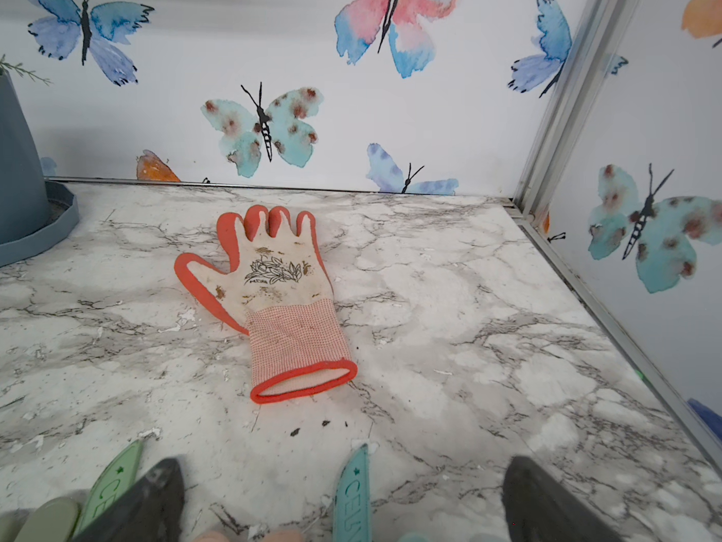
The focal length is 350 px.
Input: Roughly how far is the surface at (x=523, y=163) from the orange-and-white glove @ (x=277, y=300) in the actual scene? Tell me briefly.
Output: The distance is about 40.3 centimetres.
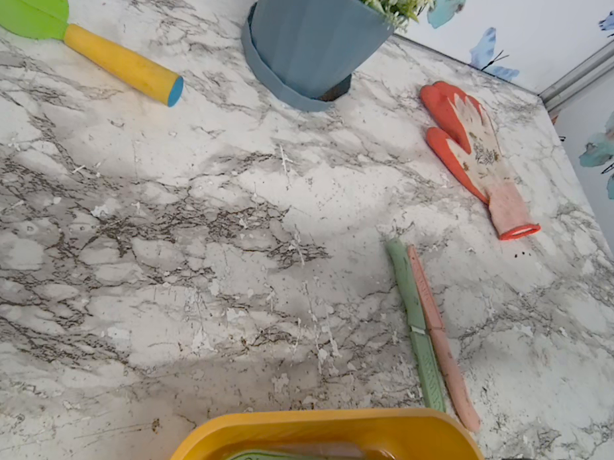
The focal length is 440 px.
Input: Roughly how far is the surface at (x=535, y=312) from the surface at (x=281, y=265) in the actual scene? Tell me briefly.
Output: The distance is about 35.6 centimetres.
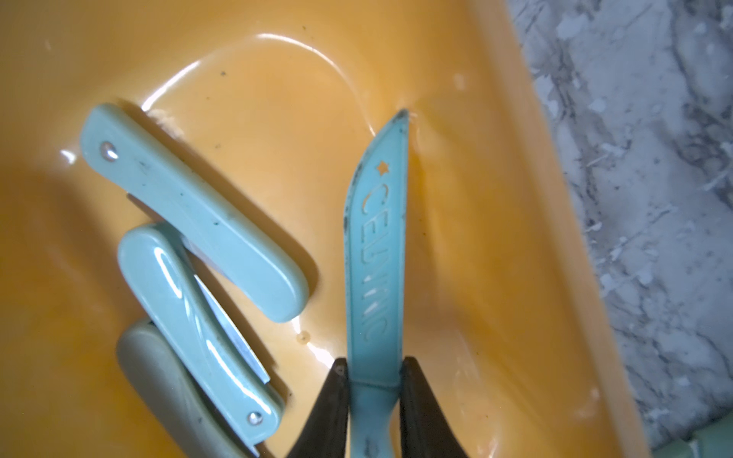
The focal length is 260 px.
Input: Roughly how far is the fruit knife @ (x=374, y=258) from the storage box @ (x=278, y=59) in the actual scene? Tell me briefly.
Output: The distance is about 7.8 centimetres.
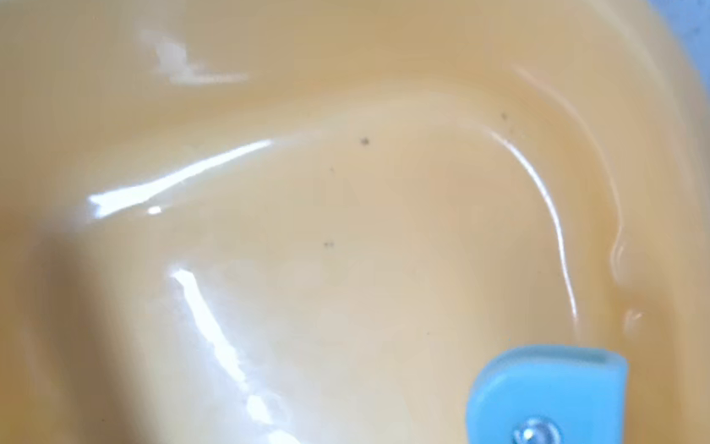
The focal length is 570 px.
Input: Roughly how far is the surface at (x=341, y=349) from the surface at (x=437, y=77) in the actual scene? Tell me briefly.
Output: The distance is about 6.7 centimetres.
